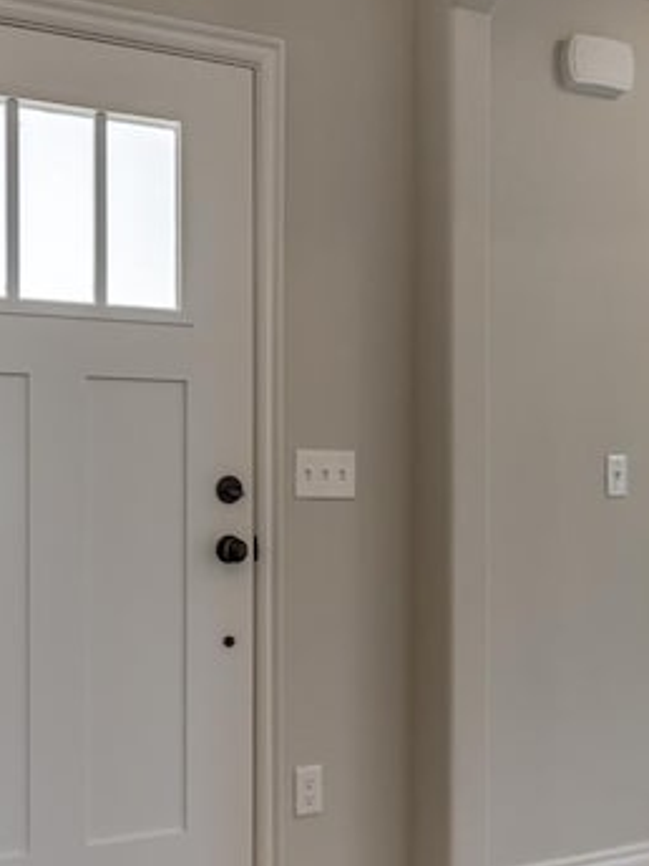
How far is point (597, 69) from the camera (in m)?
2.25
